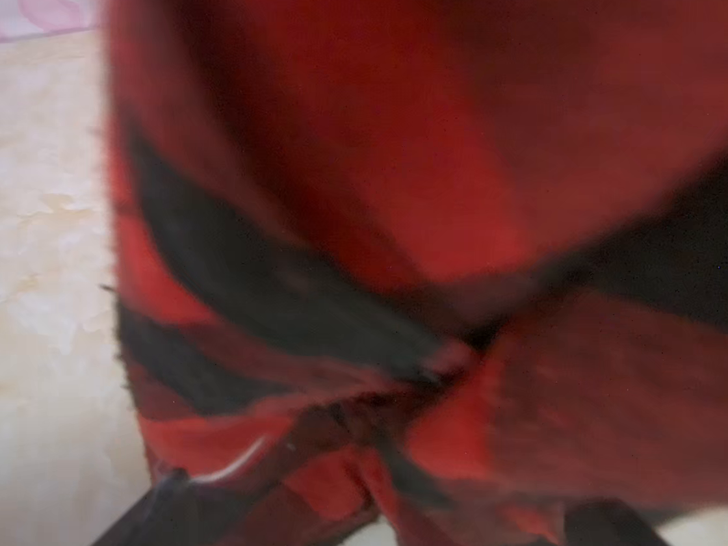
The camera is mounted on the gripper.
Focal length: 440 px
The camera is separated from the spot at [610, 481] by 64 millimetres.
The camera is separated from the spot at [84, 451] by 274 millimetres.
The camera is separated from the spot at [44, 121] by 405 millimetres.
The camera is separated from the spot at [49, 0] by 470 millimetres.
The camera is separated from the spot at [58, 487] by 265 millimetres.
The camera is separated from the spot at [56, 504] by 261 millimetres.
